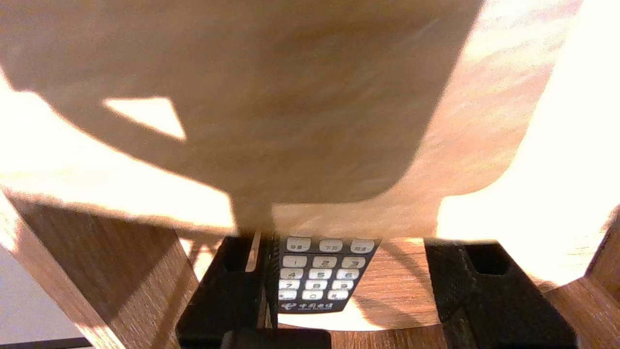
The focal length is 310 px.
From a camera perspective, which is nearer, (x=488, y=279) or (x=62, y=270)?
(x=488, y=279)

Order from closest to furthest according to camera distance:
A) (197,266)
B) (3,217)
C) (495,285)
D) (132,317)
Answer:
(495,285) → (3,217) → (132,317) → (197,266)

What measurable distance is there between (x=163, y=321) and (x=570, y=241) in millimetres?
238

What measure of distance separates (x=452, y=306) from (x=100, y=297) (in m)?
0.129

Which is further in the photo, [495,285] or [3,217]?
[3,217]

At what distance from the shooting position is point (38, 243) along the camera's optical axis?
10.0 centimetres

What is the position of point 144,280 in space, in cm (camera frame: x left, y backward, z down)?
(8.2, -15.1, 5.1)

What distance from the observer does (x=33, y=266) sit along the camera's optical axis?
0.105 metres

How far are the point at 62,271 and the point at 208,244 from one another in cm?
8.4

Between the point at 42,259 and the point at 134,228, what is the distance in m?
0.044

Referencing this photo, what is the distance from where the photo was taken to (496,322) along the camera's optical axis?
6.0 centimetres

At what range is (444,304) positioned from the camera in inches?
3.26

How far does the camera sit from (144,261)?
0.498 feet

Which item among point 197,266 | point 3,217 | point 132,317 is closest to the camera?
point 3,217

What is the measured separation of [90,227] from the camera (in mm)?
120

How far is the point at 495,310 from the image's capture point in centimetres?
6.2

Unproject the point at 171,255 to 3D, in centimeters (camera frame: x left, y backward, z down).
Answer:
(8.0, -17.5, 4.5)

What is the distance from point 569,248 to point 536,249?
0.019 m

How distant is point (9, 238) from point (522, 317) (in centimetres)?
14.4

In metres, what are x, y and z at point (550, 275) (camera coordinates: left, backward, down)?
(-0.156, -0.201, 0.065)

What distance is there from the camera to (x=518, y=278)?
0.226 feet

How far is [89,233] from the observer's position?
11.9cm

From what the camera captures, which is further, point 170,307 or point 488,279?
point 170,307
